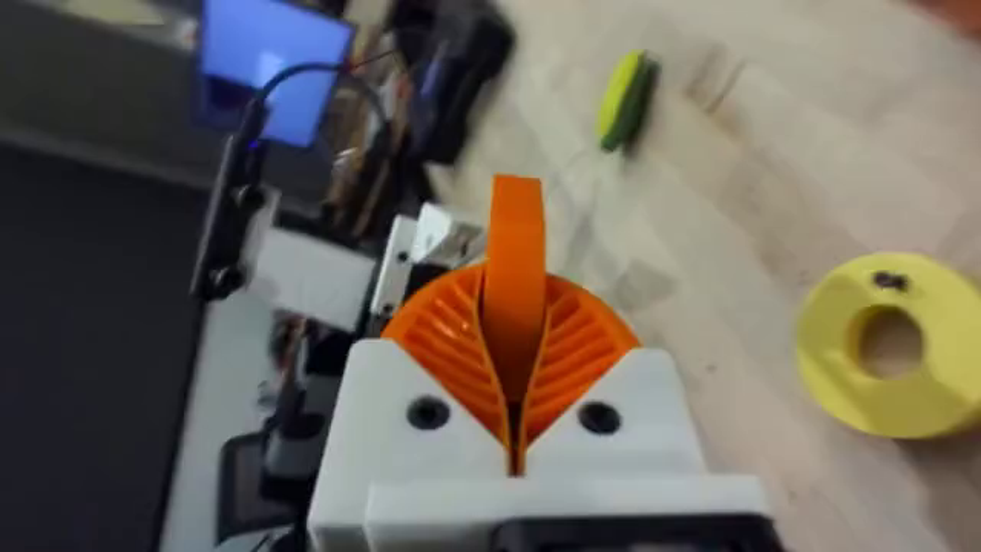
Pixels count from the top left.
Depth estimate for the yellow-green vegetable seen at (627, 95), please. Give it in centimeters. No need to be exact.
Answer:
It's 49 cm away.
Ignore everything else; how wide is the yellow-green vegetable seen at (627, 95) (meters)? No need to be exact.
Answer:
roughly 0.04 m
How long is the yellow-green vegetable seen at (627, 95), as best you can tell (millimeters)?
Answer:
around 90 mm
